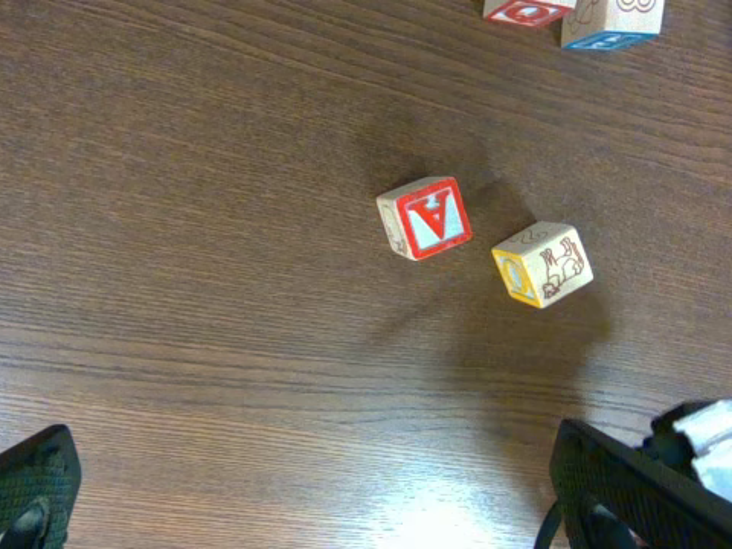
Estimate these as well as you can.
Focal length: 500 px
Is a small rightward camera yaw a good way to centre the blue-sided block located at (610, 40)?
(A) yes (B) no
A
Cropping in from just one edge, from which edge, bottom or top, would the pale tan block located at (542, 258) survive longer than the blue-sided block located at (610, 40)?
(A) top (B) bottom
A
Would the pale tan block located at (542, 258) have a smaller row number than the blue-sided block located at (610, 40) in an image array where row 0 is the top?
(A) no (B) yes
A
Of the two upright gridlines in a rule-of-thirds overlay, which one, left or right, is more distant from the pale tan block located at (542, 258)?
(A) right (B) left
B
